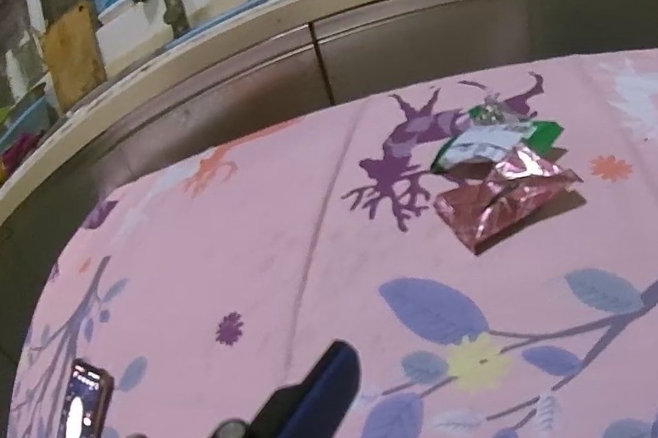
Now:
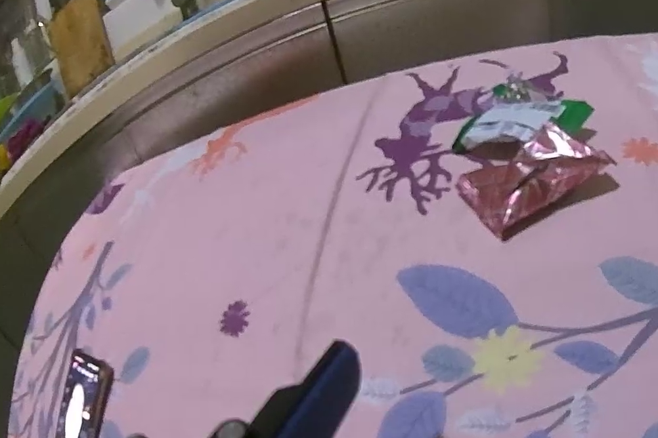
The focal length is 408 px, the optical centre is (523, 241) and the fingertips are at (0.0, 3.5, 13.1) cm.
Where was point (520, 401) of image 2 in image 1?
[490, 401]
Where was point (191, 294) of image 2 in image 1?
[185, 308]
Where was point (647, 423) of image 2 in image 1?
[607, 420]
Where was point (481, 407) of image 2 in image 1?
[455, 407]
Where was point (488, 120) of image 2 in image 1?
[464, 142]
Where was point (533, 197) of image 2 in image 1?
[504, 214]
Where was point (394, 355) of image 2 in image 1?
[374, 360]
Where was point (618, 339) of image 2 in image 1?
[581, 344]
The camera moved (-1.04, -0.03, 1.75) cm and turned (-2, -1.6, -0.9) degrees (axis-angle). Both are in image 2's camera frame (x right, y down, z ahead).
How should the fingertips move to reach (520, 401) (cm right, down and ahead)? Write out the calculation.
In image 1: (490, 401)
Lens distortion: too large to triangulate
Estimated depth ≈ 16.7 cm
Right of the camera ≈ -0.1 cm
Down from the camera ≈ 7.0 cm
Offset = (right, down, depth) − fingertips = (-0.1, 7.0, 16.7) − (0.0, 3.5, 13.1) = (-0.1, 3.5, 3.6) cm
Between the fingers? no
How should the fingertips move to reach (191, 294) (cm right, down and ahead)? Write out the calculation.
In image 1: (185, 308)
Lens distortion: too large to triangulate
Estimated depth ≈ 21.6 cm
Right of the camera ≈ -23.6 cm
Down from the camera ≈ 3.8 cm
Offset = (right, down, depth) − fingertips = (-23.6, 3.8, 21.6) − (0.0, 3.5, 13.1) = (-23.6, 0.3, 8.5) cm
Between the fingers? no
